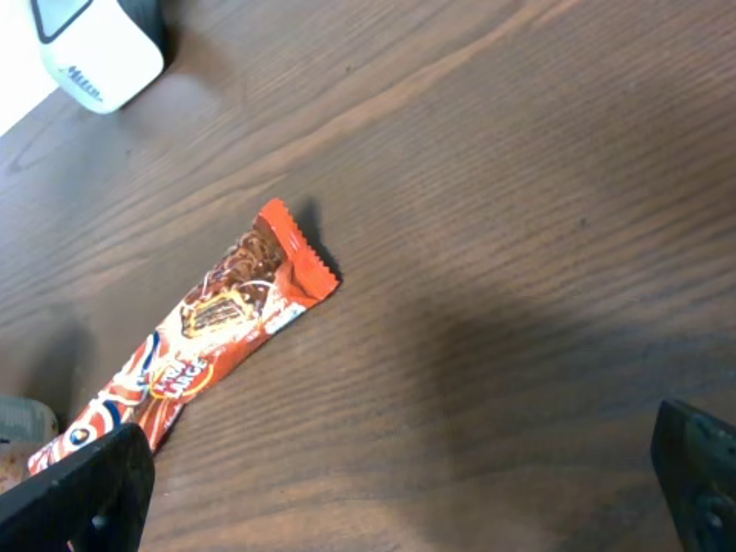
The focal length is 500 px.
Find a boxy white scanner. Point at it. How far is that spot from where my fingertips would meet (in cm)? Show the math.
Where the fingertips would meet: pixel (388, 456), depth ≈ 9.5 cm
Boxy white scanner: pixel (103, 36), depth ≈ 37.8 cm
Ahead = object depth − fingertip depth = 37.8 − 9.5 = 28.3 cm
Right of the fingertips ≈ -21.9 cm
Down from the fingertips ≈ -21.7 cm
Straight-line distance = √(ahead² + right² + down²) = √(28.3² + (-21.9)² + (-21.7)²) = 41.8 cm
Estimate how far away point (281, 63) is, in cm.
31.0
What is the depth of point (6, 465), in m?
0.239
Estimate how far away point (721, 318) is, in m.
0.131
